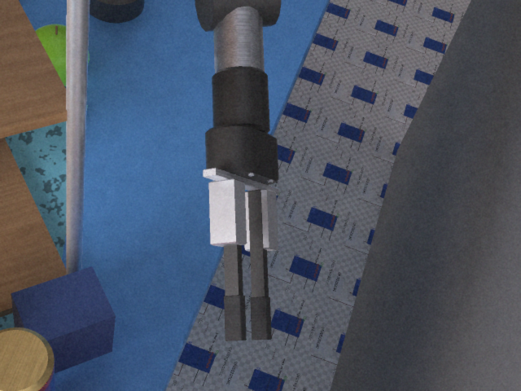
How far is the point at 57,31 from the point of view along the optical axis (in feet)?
2.78

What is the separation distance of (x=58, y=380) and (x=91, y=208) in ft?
0.59

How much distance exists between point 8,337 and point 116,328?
176mm

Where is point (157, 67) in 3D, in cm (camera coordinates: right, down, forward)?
(-11.6, -14.5, 93.6)

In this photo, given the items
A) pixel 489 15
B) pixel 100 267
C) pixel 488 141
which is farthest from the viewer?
pixel 489 15

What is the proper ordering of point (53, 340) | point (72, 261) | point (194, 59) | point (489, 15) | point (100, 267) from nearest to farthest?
point (53, 340)
point (72, 261)
point (100, 267)
point (194, 59)
point (489, 15)

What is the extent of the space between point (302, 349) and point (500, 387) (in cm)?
112.3

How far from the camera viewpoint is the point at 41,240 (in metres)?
0.76

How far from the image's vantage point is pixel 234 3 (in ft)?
2.25

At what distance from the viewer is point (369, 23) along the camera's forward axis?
96.21 inches

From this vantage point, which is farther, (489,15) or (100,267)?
(489,15)

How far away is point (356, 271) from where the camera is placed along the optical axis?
74.88 inches

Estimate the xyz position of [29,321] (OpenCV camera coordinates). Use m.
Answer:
(-0.181, 0.099, 0.650)

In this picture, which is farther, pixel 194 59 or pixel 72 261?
pixel 194 59

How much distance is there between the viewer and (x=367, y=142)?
215.2 centimetres

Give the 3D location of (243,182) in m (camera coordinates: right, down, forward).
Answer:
(-0.013, -0.010, 0.659)

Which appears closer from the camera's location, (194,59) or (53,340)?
(53,340)

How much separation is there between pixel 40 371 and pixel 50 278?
19.2cm

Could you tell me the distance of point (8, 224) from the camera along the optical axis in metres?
0.76

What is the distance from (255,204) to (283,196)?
129.9cm

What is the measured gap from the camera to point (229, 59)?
2.235 feet

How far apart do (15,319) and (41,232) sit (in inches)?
4.05

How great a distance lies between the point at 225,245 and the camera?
653mm
